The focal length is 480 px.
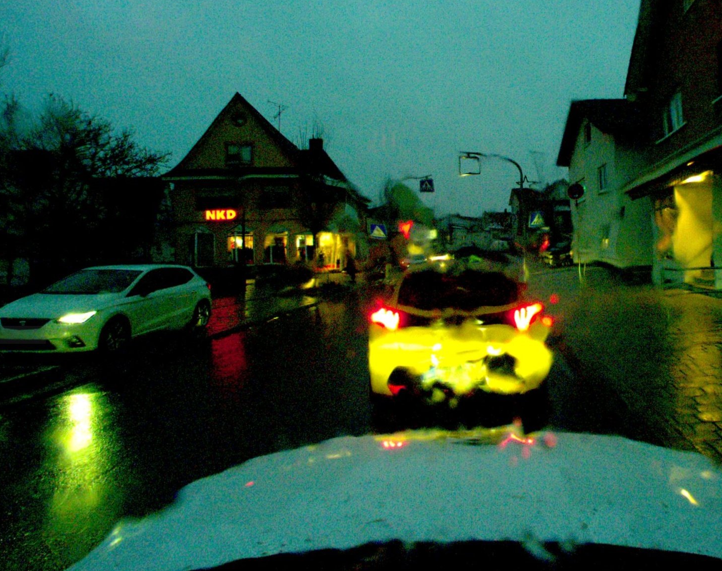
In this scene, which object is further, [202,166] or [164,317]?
[202,166]

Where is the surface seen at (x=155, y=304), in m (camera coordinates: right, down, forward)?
(-3.61, 0.31, 9.91)

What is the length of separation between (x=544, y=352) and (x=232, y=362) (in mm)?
4905

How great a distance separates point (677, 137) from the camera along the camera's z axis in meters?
12.4

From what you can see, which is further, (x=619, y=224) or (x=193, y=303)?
(x=619, y=224)

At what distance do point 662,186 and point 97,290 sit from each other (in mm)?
13511

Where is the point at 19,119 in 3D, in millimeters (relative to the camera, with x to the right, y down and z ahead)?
(-4081, -2056, 6872)

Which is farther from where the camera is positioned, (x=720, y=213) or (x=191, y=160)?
(x=191, y=160)

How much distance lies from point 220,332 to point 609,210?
17261 mm

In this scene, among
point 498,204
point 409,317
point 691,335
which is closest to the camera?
point 409,317

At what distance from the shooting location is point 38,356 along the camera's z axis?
8435 millimetres

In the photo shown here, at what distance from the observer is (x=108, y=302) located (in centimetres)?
897

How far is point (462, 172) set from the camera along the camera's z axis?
21454 mm

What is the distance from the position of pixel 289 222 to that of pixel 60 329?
1117 inches

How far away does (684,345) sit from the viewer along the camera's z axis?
20.0 ft

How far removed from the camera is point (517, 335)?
429cm

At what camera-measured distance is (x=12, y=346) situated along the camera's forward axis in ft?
27.8

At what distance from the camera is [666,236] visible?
571 inches

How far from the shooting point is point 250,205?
36.6m

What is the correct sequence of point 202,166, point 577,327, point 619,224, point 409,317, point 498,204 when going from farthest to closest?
point 202,166
point 498,204
point 619,224
point 577,327
point 409,317

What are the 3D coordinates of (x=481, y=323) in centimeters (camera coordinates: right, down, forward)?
(109, 34, 425)

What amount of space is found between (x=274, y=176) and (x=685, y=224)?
1128 inches

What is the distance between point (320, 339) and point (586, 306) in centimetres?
630
